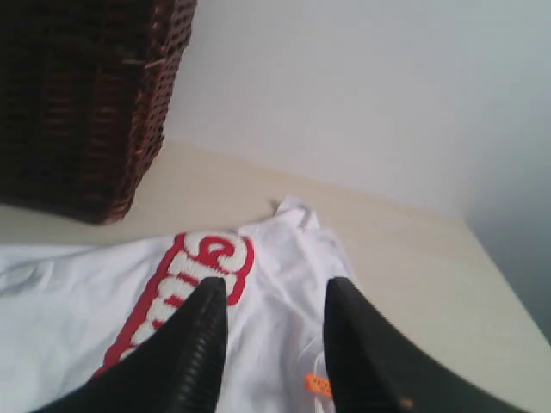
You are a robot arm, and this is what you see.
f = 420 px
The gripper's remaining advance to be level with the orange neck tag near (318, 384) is 7.1 in.
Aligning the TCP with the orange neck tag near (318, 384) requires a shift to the right.
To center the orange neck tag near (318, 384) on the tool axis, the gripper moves 1.5 in right and 8.2 in down.
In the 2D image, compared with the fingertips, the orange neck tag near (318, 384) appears lower.
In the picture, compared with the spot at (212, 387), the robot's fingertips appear higher.
